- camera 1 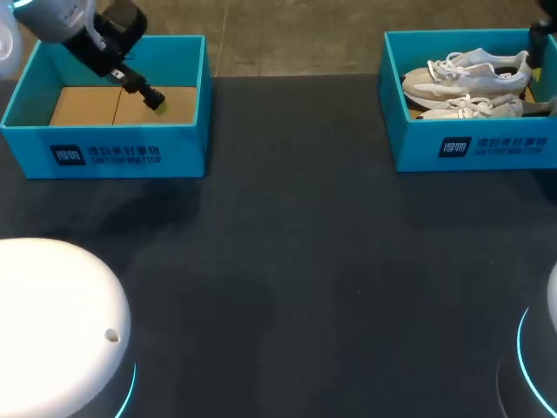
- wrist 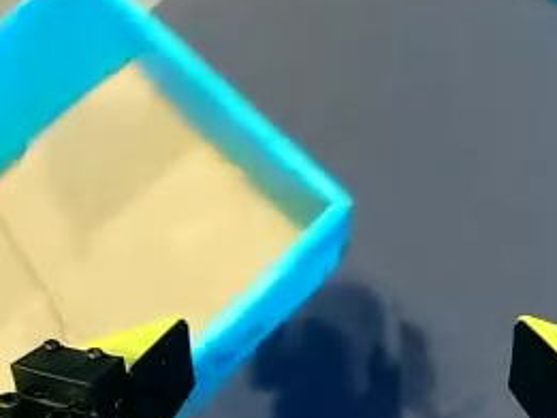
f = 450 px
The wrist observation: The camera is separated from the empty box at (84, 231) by 0.380 m.
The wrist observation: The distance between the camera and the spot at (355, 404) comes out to 0.325 m.
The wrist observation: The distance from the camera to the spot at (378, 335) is 0.339 m.
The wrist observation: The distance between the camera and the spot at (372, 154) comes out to 0.386 m.
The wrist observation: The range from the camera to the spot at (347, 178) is 0.381 m.
